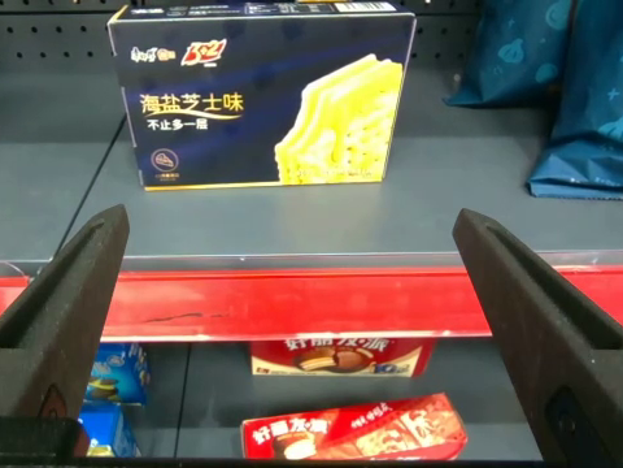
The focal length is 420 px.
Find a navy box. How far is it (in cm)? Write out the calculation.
Position in the image: (266, 98)
Edges: (123, 99), (401, 89)
Size in the image = √((401 - 123)² + (99 - 89)²) = 278 px
Physical size ≈ 18.5 cm
Depth = focal length × physical size / size in the image = 420 × 18.5 / 278 = 27.9 cm
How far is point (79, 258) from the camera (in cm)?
10.0
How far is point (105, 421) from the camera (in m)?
0.508
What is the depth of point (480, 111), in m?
0.402
